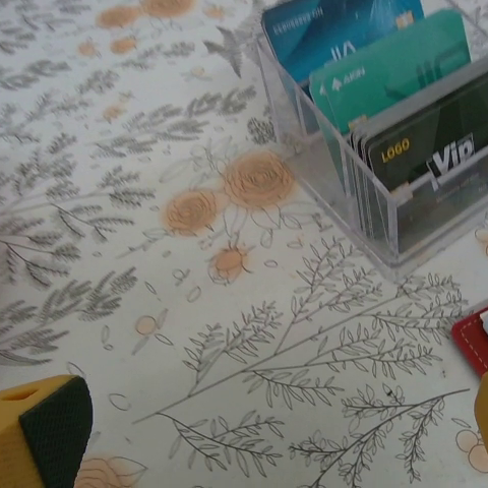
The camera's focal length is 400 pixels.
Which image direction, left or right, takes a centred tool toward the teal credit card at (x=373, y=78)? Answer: Right
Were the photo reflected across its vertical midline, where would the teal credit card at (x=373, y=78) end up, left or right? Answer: Left
